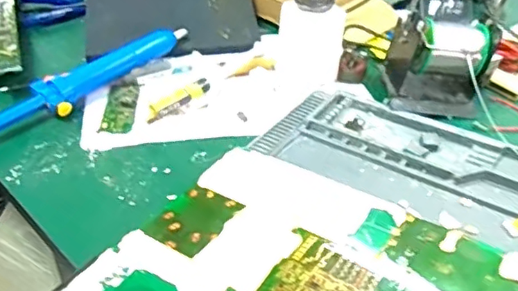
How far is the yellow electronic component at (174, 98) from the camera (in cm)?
55.3
